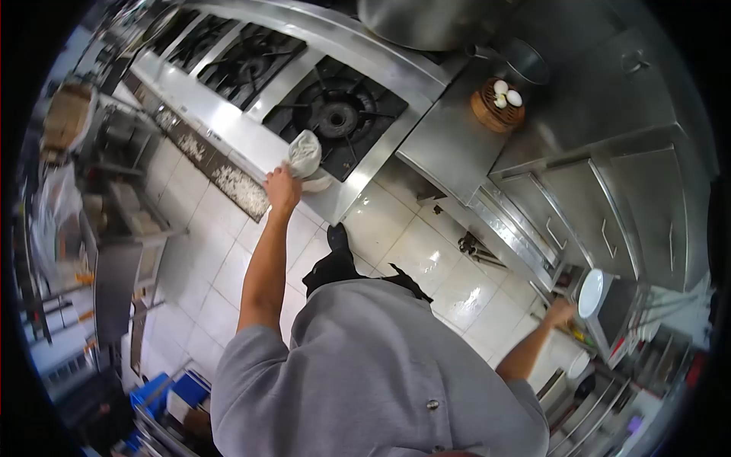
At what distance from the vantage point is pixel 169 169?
119.0 cm

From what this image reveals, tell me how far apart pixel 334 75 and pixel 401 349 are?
0.696 metres

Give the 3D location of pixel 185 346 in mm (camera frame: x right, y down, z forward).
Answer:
(-1530, 927, 1305)

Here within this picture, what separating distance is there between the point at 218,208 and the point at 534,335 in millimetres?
1661

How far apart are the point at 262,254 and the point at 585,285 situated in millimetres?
975

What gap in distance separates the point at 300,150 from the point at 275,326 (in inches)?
16.58

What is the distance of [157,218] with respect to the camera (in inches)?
44.65

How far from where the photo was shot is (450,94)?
536 millimetres

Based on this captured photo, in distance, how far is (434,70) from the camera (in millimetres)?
488

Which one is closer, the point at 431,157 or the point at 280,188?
the point at 280,188

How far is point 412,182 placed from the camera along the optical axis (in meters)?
1.294

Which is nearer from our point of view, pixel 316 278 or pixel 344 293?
pixel 344 293

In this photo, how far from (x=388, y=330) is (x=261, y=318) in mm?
203

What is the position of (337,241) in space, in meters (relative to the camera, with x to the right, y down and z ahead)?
(-0.183, 0.041, 1.300)

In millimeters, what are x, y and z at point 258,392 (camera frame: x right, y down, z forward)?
(-105, 149, 164)

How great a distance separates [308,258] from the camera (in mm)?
1323

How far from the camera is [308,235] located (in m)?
1.342

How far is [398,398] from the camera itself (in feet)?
0.607

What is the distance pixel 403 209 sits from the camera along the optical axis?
4.410 ft

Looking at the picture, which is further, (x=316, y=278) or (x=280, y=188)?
(x=316, y=278)

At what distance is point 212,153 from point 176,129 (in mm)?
518
